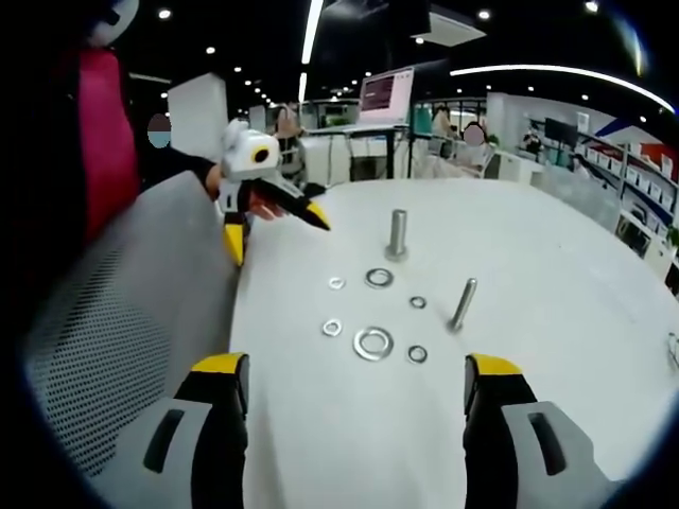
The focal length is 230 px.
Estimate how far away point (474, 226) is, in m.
0.38
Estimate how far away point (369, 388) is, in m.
0.15
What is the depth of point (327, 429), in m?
0.13
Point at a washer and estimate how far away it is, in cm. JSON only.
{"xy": [366, 354], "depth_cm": 18.3}
